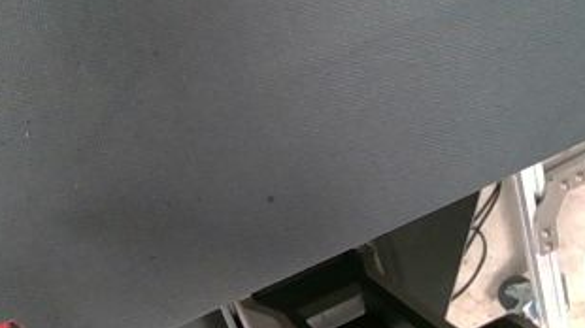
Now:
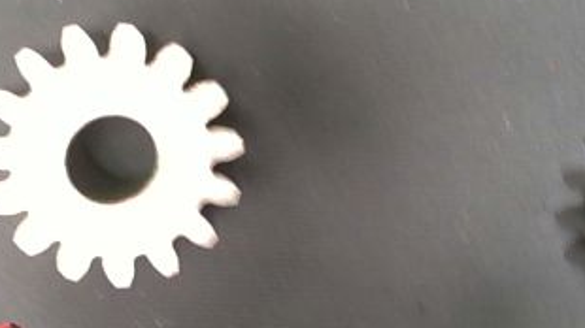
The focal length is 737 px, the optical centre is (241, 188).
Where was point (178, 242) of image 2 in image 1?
out of view
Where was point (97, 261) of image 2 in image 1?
out of view
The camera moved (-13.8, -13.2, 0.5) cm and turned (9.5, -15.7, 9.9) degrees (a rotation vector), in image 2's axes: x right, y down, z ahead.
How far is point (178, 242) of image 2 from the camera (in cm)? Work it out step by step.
In image 1: out of view, so can't triangulate
Depth by eye ≈ 14.5 cm
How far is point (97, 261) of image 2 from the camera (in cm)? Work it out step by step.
In image 1: out of view, so can't triangulate
Depth by eye ≈ 14.5 cm
